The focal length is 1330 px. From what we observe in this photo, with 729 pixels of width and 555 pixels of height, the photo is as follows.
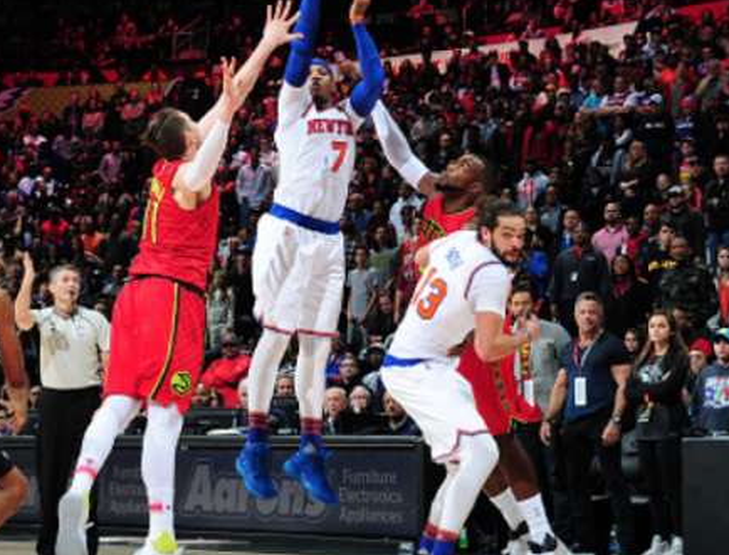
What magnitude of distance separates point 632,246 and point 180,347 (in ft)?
27.3

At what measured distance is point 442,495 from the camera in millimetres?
7759

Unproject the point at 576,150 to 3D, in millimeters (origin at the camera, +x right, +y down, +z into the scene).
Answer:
(2644, -1577, 16529)

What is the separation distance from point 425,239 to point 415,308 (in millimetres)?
1809

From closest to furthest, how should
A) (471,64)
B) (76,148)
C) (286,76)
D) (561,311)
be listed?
(286,76) → (561,311) → (471,64) → (76,148)

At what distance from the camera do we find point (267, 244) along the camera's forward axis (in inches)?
324

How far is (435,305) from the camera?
7.24m

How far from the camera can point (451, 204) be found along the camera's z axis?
8.21m

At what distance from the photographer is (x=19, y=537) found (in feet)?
44.9

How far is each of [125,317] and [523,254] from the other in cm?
809

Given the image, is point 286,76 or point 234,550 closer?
point 286,76

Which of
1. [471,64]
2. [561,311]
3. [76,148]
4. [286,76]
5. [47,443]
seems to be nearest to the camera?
[286,76]

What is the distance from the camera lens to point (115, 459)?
13.5 meters

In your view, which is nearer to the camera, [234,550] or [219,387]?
[234,550]

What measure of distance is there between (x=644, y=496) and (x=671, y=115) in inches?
241

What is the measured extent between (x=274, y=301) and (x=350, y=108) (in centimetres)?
134

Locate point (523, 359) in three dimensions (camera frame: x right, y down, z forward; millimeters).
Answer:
(1303, 668, 10962)

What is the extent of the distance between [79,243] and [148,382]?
40.5ft

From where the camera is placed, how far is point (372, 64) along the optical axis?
8406 mm

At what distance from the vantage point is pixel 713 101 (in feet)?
51.3

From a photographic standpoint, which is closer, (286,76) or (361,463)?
(286,76)

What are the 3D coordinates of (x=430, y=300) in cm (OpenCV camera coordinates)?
(36, 12, 726)

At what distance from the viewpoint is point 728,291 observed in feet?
43.9
